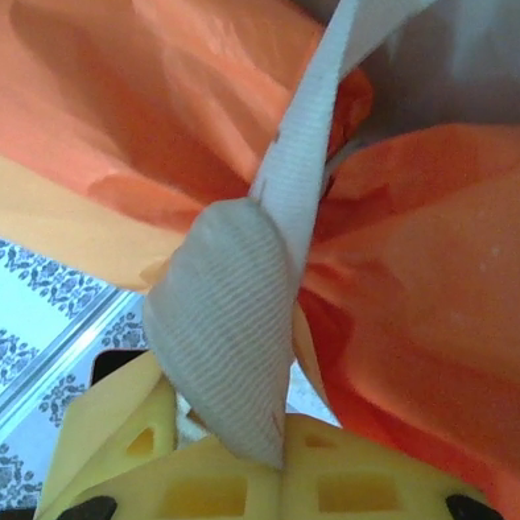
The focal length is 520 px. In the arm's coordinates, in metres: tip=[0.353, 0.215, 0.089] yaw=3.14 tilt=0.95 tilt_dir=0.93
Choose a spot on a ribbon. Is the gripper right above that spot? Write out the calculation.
Ribbon: at (235, 318)
Spot straight below the gripper: (391, 293)
Offset right in the picture ≈ -0.014 m
Offset up in the picture ≈ 0.030 m (measured in the arm's xy plane; from this camera angle, the point appears below the landing spot)
Picture right, in the arm's axes = (cos(yaw), sin(yaw)) = (cos(3.14), sin(3.14)) = (-1.000, 0.002)
Picture up, in the arm's axes = (-sin(yaw), cos(yaw)) = (-0.002, -1.000)
Move = offset right · picture right + offset up · picture up = -0.014 · (-1.000, 0.002) + 0.030 · (-0.002, -1.000) = (0.014, -0.030) m
New position = tip + move = (0.353, 0.215) + (0.014, -0.030) = (0.367, 0.185) m
Length of the move = √(0.014² + (-0.030)²) = 0.033 m
Lined up (within 0.02 m)? 0.033 ≥ 0.02, so no
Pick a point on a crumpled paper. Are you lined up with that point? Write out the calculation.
Crumpled paper: at (486, 292)
Spot straight below the gripper: (391, 293)
Offset right in the picture ≈ 0.013 m
Offset up in the picture ≈ 0.013 m
Picture right, in the arm's axes = (cos(yaw), sin(yaw)) = (cos(3.14), sin(3.14)) = (-1.000, 0.002)
Picture up, in the arm's axes = (-sin(yaw), cos(yaw)) = (-0.002, -1.000)
Move = offset right · picture right + offset up · picture up = 0.013 · (-1.000, 0.002) + 0.013 · (-0.002, -1.000) = (-0.013, -0.013) m
New position = tip + move = (0.353, 0.215) + (-0.013, -0.013) = (0.340, 0.202) m
Length of the move = √((-0.013)² + (-0.013)²) = 0.018 m
Lined up (within 0.02 m)? 0.018 < 0.02, so yes
